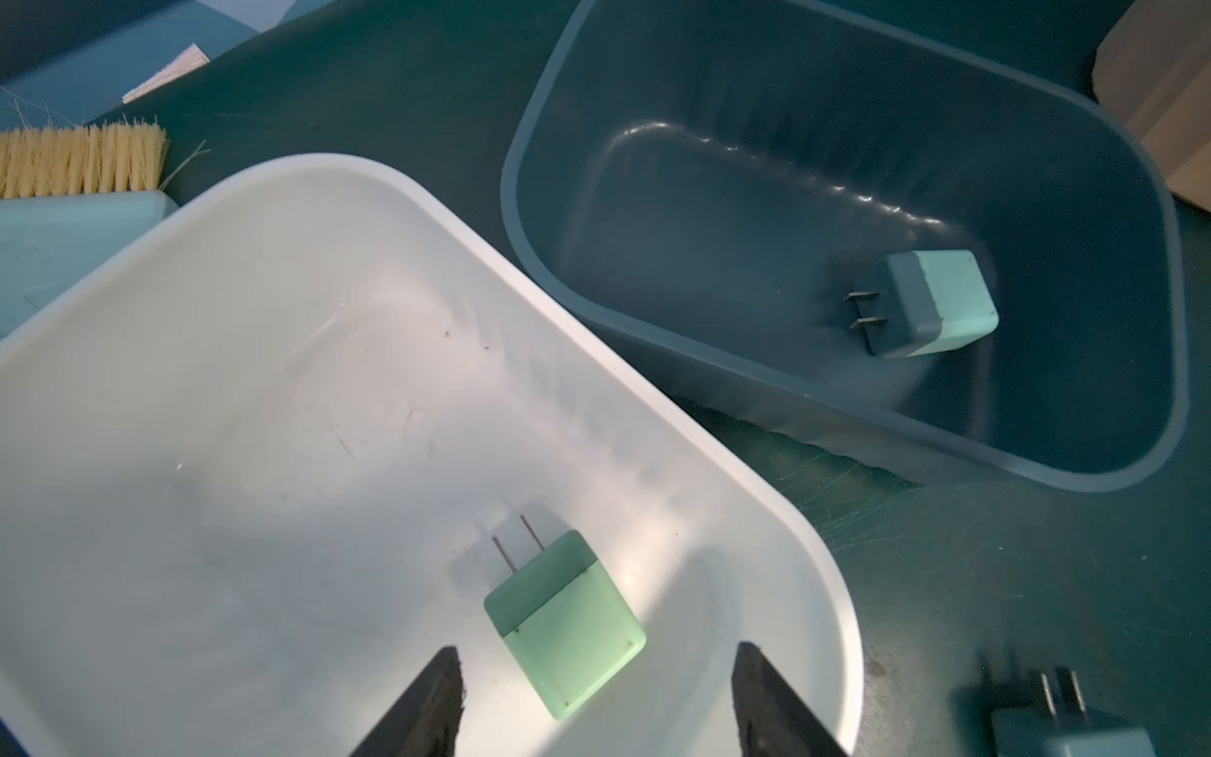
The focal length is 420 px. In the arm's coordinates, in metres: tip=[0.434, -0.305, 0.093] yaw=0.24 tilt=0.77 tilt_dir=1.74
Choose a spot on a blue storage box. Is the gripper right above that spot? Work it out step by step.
Blue storage box: at (524, 216)
Spot straight below the gripper: (589, 611)
Gap right in the picture ~ -0.023 m
Gap up in the picture ~ 0.119 m
Picture right, in the arm's axes = (cos(yaw), sin(yaw)) = (cos(0.24), sin(0.24)) = (0.971, 0.238)
Picture up, in the arm's axes = (-sin(yaw), cos(yaw)) = (-0.238, 0.971)
Move = gap right * picture right + gap up * picture up = -0.023 * (0.971, 0.238) + 0.119 * (-0.238, 0.971) = (-0.051, 0.110) m
New position = tip + move = (0.434, -0.305) + (-0.051, 0.110) = (0.383, -0.195) m
Length of the move = sqrt((-0.051)**2 + 0.110**2) = 0.121 m
Lined up (within 0.02 m)? 0.121 >= 0.02, so no
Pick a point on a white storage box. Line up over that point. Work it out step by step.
White storage box: at (772, 498)
Spot straight below the gripper: (589, 611)
Gap right in the picture ~ 0.048 m
Gap up in the picture ~ 0.032 m
Picture right, in the arm's axes = (cos(yaw), sin(yaw)) = (cos(0.24), sin(0.24)) = (0.971, 0.238)
Picture up, in the arm's axes = (-sin(yaw), cos(yaw)) = (-0.238, 0.971)
Move = gap right * picture right + gap up * picture up = 0.048 * (0.971, 0.238) + 0.032 * (-0.238, 0.971) = (0.039, 0.042) m
New position = tip + move = (0.434, -0.305) + (0.039, 0.042) = (0.473, -0.263) m
Length of the move = sqrt(0.039**2 + 0.042**2) = 0.057 m
Lined up to begin with (within 0.02 m)? 0.057 >= 0.02, so no
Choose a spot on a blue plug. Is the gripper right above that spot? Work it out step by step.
Blue plug: at (937, 302)
Spot straight below the gripper: (589, 611)
Gap right in the picture ~ 0.152 m
Gap up in the picture ~ 0.114 m
Picture right, in the arm's axes = (cos(yaw), sin(yaw)) = (cos(0.24), sin(0.24)) = (0.971, 0.238)
Picture up, in the arm's axes = (-sin(yaw), cos(yaw)) = (-0.238, 0.971)
Move = gap right * picture right + gap up * picture up = 0.152 * (0.971, 0.238) + 0.114 * (-0.238, 0.971) = (0.120, 0.147) m
New position = tip + move = (0.434, -0.305) + (0.120, 0.147) = (0.554, -0.158) m
Length of the move = sqrt(0.120**2 + 0.147**2) = 0.190 m
Lined up (within 0.02 m)? 0.190 >= 0.02, so no
